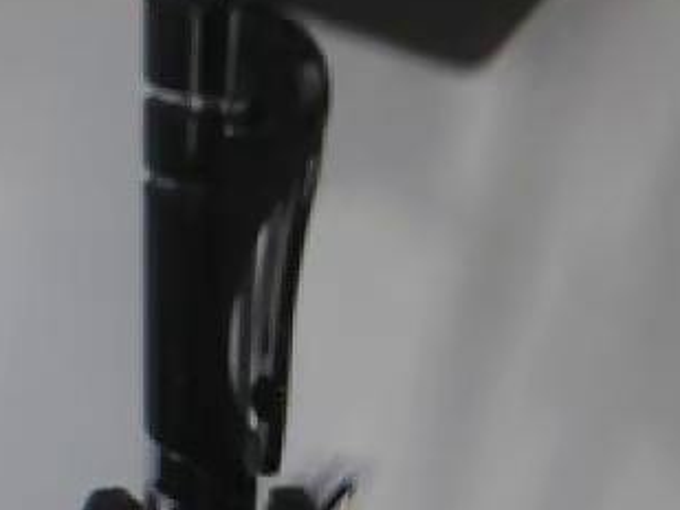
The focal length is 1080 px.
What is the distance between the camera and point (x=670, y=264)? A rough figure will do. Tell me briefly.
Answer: Maybe 10 inches.
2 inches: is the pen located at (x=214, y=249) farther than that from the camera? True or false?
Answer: True.
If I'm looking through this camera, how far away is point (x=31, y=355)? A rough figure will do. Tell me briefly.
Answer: 9 inches.
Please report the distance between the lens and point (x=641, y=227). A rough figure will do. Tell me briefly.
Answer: The depth is 10 inches.
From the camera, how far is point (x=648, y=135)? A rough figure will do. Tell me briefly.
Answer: It's roughly 10 inches from the lens.
